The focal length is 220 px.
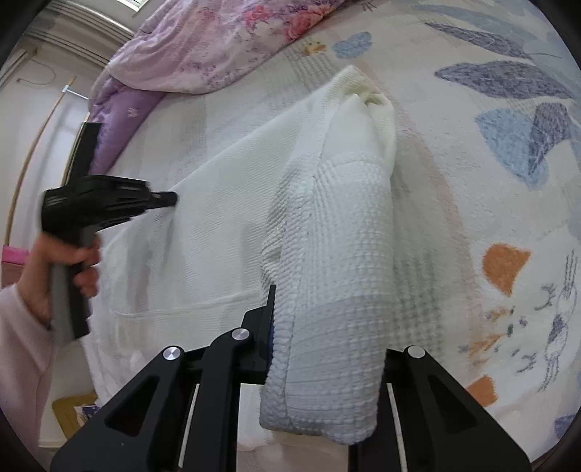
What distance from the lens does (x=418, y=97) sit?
0.174 m

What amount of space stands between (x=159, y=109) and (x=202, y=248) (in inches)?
17.47

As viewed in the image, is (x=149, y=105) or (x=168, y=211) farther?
(x=149, y=105)

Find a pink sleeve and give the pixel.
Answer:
[22,345]

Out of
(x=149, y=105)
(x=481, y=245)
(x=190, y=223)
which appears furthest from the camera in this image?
(x=149, y=105)

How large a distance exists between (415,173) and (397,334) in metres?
0.143

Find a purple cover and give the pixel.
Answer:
[120, 109]

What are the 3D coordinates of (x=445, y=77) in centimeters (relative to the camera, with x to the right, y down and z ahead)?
(17.8, -18.3, 16.1)

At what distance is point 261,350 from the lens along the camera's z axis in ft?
0.247

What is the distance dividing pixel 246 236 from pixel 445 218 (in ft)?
0.636

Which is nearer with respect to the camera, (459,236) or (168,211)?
(459,236)

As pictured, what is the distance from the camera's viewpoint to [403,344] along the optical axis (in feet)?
0.531

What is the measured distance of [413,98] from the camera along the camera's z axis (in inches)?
6.96

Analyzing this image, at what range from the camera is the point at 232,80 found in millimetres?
307

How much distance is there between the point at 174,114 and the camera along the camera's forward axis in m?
0.387

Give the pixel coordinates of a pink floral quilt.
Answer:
(218, 47)

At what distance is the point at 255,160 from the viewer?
0.243m

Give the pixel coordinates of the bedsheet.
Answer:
(508, 182)

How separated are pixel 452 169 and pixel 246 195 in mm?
212

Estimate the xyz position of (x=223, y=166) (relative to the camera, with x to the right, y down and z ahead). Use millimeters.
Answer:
(-85, -88, 267)

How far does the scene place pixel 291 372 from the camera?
0.062 meters
